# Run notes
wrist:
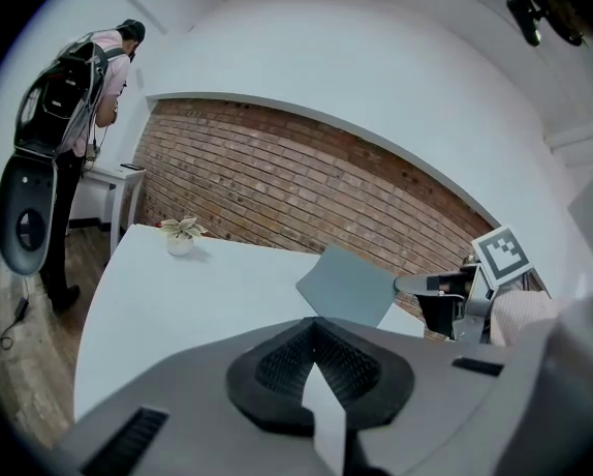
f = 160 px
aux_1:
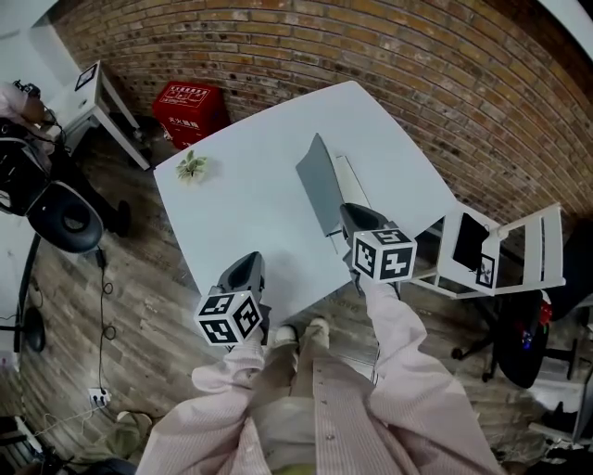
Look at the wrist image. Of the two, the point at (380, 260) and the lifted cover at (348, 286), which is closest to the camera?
The lifted cover at (348, 286)
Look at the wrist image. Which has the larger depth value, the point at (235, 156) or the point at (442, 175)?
The point at (235, 156)
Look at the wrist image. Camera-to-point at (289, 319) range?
276 millimeters
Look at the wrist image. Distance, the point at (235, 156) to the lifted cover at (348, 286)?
980 millimeters
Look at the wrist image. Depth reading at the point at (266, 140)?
844 millimeters
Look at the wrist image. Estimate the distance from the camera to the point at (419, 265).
758 millimeters
